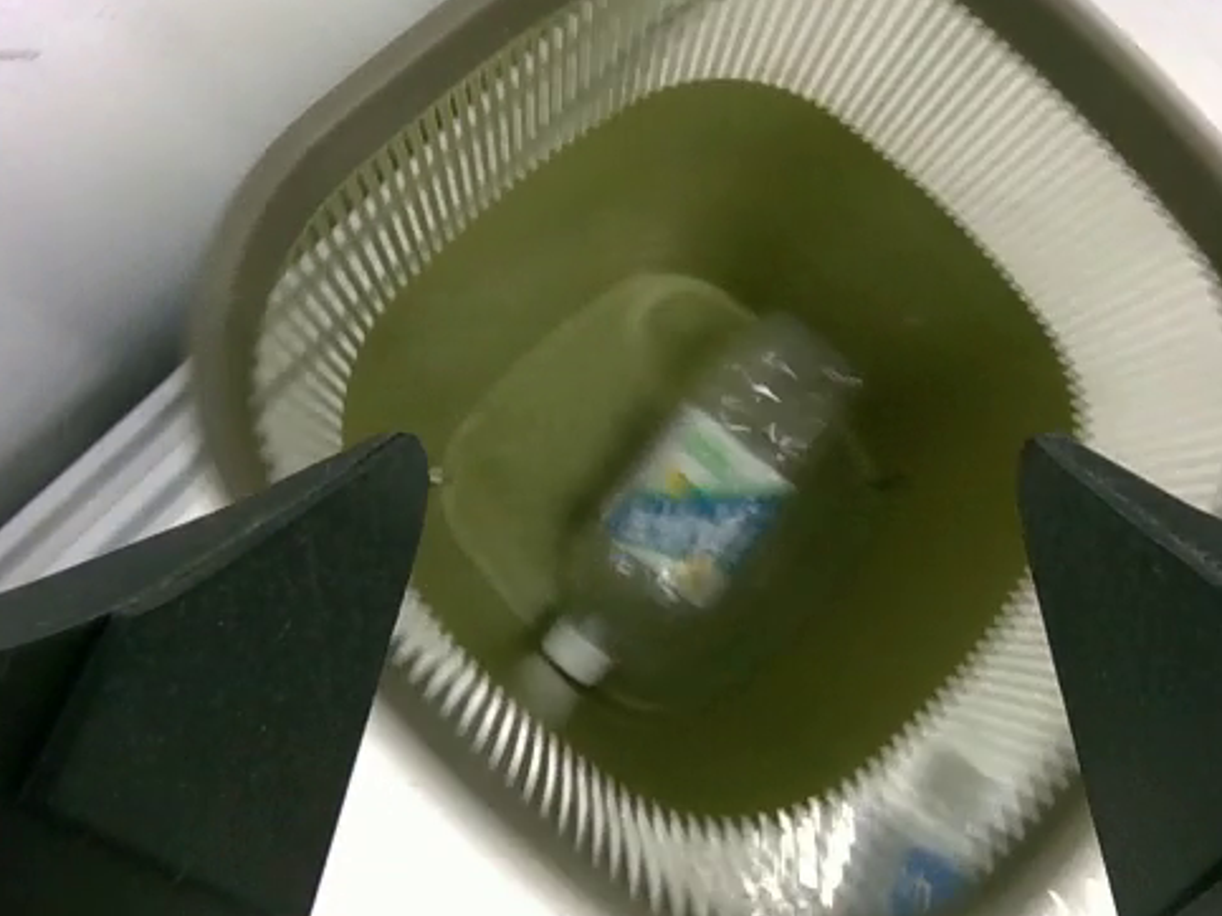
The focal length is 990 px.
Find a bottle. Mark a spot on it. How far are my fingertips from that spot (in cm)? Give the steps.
Where the fingertips would meet: pixel (719, 454), depth ≈ 14.9 cm
Bottle: pixel (626, 636), depth ≈ 49.4 cm
Forward = object depth - fingertip depth = 49.4 - 14.9 = 34.5 cm
Right of the fingertips ≈ -6.0 cm
Down from the fingertips ≈ 12.9 cm
Distance = √(forward² + right² + down²) = √(34.5² + (-6.0)² + 12.9²) = 37.3 cm
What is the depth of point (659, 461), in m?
0.48
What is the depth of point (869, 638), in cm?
41.6
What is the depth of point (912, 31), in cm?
32.5
